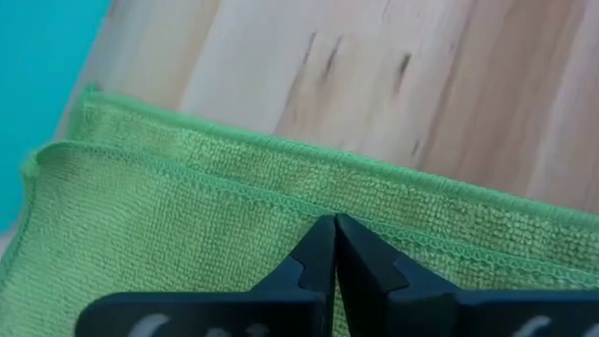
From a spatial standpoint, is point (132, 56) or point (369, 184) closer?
point (369, 184)

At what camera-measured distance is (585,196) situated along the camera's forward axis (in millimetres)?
97

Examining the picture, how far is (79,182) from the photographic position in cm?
13.7

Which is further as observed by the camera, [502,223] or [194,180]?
[194,180]

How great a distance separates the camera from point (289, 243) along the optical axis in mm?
111

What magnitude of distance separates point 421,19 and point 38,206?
6.97 inches

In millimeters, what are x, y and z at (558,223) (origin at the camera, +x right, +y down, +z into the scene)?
(79, 17, 95)

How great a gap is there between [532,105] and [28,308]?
0.687 feet

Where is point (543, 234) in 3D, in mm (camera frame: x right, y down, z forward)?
(75, 20, 95)

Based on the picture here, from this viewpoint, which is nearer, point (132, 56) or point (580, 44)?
point (580, 44)

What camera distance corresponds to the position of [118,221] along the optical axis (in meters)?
0.130

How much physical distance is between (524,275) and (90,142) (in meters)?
0.170

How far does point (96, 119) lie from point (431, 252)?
0.478ft

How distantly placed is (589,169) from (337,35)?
0.314 feet

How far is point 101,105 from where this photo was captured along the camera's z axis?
14.0cm

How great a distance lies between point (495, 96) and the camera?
0.353ft

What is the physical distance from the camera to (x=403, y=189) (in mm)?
107

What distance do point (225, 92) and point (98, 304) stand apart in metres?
0.106

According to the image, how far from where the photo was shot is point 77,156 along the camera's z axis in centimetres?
13.8

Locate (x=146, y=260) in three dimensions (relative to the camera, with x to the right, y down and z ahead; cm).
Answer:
(-6.0, 3.6, 12.5)

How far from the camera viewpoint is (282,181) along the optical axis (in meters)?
0.116
